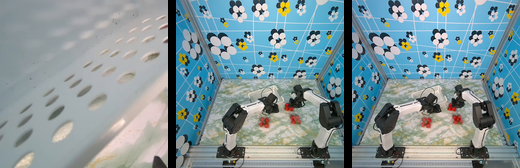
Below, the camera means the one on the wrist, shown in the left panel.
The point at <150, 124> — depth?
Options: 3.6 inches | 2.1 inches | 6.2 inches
6.2 inches
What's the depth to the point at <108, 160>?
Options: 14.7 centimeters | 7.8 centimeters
14.7 centimeters
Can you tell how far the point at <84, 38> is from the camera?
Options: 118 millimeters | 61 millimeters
118 millimeters
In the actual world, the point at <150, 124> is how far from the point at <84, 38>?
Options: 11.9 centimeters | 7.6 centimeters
11.9 centimeters
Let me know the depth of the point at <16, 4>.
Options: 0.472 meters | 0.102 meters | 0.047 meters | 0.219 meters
0.102 meters
